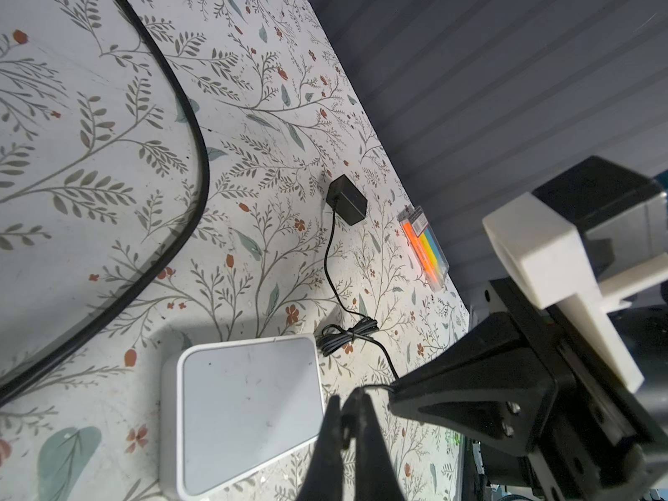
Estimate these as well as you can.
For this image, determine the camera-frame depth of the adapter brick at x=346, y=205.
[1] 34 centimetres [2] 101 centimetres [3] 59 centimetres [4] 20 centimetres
[1]
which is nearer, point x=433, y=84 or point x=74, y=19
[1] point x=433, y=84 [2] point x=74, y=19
[2]
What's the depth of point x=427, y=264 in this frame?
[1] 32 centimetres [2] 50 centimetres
[2]
